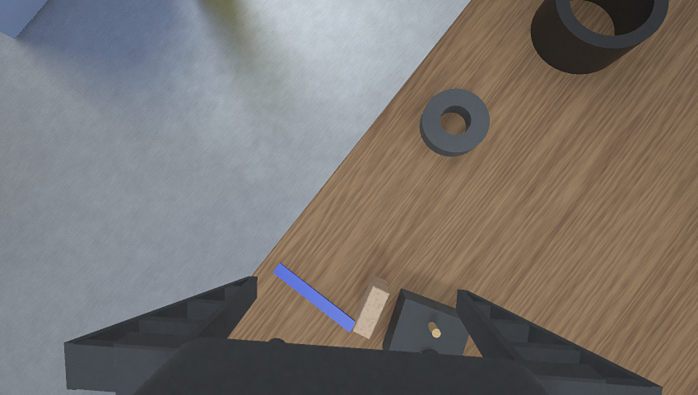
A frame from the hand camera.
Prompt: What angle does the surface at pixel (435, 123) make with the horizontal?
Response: 0 degrees

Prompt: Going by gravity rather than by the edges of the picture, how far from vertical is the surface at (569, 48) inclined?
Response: 0 degrees

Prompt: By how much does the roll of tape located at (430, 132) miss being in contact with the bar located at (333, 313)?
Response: 8 inches

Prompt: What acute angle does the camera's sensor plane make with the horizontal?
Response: 8 degrees

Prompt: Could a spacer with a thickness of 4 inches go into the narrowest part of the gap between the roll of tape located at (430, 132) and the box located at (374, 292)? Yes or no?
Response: yes

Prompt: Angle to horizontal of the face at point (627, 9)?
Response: 90 degrees

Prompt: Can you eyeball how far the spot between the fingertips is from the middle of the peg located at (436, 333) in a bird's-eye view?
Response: 3 inches

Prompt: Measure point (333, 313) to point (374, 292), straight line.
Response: 3 inches

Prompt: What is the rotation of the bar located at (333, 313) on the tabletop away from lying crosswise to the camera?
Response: 36 degrees

